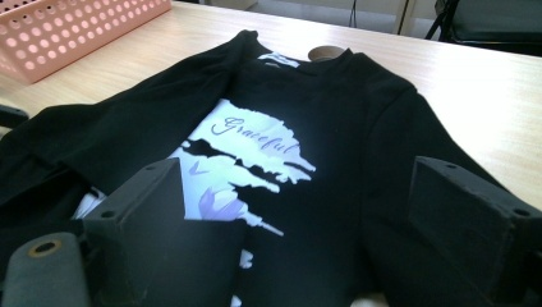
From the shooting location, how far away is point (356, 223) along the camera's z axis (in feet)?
0.608

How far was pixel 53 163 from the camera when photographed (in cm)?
24.3

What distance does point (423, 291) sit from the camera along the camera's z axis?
0.141 m

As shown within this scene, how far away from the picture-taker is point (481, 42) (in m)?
0.820

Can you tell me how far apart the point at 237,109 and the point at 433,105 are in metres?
0.195

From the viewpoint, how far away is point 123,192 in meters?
0.075

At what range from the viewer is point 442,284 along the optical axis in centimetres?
14.5

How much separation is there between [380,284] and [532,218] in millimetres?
112

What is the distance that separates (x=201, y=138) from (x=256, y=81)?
98 mm

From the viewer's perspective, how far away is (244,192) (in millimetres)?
217

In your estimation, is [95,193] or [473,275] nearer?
[473,275]

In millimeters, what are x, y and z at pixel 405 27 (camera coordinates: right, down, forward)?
(651, -604, 1328)

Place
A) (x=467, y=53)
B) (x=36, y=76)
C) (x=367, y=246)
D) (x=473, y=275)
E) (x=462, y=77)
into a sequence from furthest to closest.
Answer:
(x=36, y=76) > (x=467, y=53) > (x=462, y=77) > (x=367, y=246) > (x=473, y=275)

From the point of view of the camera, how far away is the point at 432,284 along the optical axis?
0.472 ft

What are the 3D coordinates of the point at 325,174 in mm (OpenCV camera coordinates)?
(43, 17, 220)

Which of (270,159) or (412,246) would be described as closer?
(412,246)

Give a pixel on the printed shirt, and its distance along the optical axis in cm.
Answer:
(269, 146), 24.7 cm

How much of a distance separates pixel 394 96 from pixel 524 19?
0.936 meters
